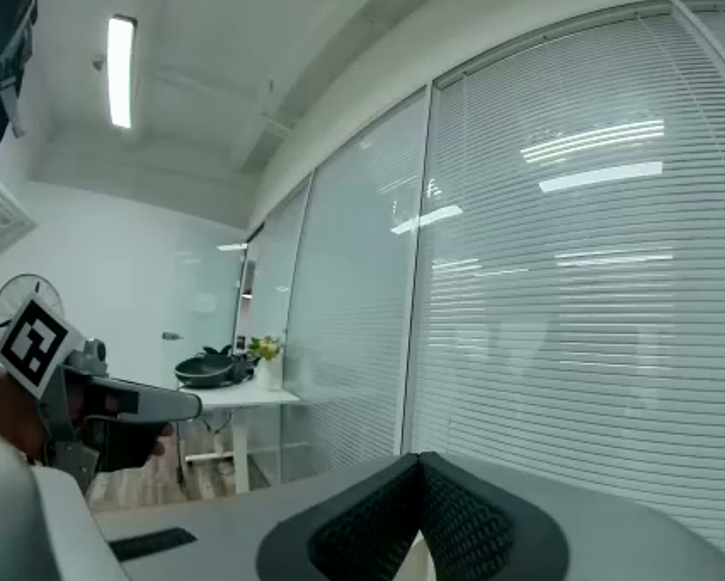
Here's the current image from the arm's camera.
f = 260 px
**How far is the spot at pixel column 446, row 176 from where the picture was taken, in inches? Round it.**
roughly 29 inches

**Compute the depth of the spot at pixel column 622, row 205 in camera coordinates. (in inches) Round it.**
roughly 13 inches

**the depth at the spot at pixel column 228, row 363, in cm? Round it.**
roughly 124 centimeters

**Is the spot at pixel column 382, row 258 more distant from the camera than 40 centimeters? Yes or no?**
yes

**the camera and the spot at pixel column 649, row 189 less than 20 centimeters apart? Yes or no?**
no

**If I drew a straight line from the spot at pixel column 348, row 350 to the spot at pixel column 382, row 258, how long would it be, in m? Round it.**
roughly 0.35 meters

